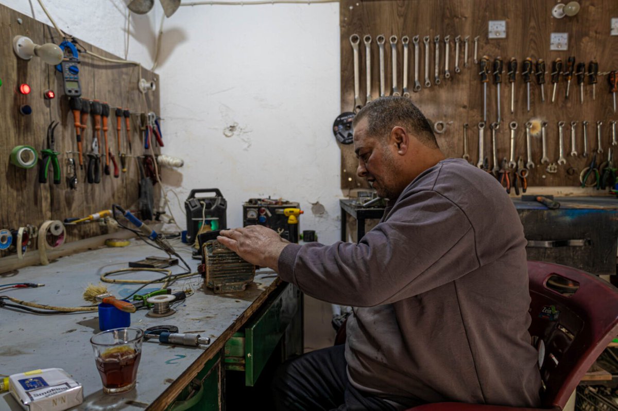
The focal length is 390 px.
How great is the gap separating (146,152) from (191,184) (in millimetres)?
336

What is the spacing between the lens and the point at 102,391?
2.13 feet

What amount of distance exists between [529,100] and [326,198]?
1.38 metres

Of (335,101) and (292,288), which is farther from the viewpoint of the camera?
(335,101)

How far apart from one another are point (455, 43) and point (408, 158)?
1.70 metres

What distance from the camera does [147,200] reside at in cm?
232

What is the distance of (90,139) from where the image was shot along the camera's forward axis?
1.91 m

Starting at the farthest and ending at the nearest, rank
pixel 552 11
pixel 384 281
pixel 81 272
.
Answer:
pixel 552 11 → pixel 81 272 → pixel 384 281

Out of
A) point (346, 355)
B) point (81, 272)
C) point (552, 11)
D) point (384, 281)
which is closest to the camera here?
point (384, 281)

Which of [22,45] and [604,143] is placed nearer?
[22,45]

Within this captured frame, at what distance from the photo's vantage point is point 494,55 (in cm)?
242

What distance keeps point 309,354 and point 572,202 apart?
1546 mm

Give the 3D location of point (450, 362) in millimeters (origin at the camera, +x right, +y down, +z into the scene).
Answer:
(317, 353, 886)

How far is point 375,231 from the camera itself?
0.92 meters

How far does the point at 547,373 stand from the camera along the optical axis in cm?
105

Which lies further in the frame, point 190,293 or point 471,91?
point 471,91

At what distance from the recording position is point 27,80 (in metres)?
1.56

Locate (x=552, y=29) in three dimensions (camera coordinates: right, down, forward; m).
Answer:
(1.48, -1.07, 2.39)

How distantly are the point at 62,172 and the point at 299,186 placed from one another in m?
1.29

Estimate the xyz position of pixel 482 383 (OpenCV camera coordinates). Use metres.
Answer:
(0.38, 0.39, 0.87)

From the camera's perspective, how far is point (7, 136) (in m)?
1.48

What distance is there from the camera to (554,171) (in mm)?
2426

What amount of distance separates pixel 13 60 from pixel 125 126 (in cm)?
70
